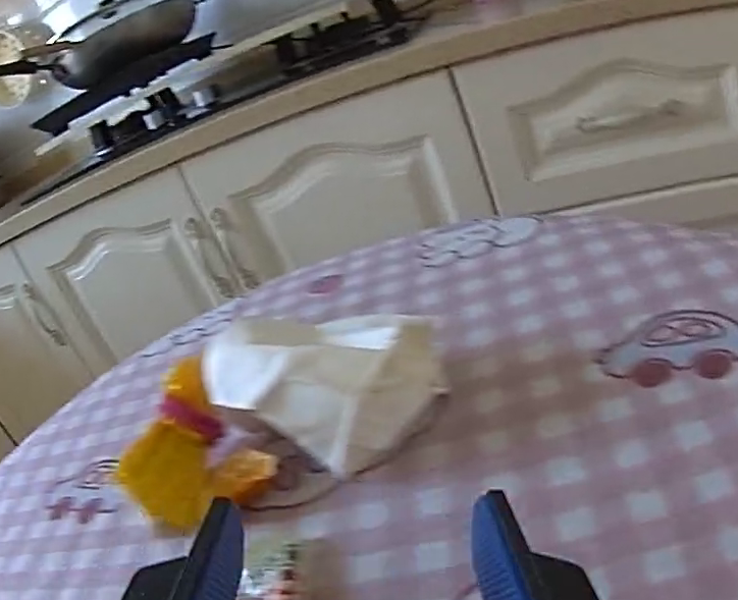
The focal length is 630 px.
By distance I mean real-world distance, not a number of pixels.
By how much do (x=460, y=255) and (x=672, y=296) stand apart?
141 mm

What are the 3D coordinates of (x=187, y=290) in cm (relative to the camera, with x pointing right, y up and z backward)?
(-29.5, 1.7, -99.4)

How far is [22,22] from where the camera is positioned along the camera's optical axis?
4.492ft

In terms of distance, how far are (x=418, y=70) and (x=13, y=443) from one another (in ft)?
4.188

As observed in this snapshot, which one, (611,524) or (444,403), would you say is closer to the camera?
(611,524)

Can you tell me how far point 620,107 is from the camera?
71.1cm

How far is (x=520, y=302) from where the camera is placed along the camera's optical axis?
1.016 ft

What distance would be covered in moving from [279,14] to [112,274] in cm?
68.5

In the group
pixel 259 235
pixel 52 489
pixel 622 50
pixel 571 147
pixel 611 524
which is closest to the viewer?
pixel 611 524

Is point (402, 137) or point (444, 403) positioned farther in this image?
point (402, 137)

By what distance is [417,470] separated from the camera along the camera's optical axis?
237mm

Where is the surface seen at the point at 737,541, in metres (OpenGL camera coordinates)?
(0.111, -0.069, -0.154)

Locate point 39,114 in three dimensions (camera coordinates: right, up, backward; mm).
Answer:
(-889, 523, -1496)

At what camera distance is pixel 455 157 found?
0.793 m

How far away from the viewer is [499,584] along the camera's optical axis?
0.316 ft

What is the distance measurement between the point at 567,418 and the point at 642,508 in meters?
0.055

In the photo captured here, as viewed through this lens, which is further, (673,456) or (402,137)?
(402,137)

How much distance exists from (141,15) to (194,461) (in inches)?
39.98

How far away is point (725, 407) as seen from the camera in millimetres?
200

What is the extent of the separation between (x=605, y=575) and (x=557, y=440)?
0.064m

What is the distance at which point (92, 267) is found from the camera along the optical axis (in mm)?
1003

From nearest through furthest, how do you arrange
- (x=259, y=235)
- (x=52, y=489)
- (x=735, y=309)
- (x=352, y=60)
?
1. (x=735, y=309)
2. (x=52, y=489)
3. (x=352, y=60)
4. (x=259, y=235)

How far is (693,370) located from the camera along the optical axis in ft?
0.729
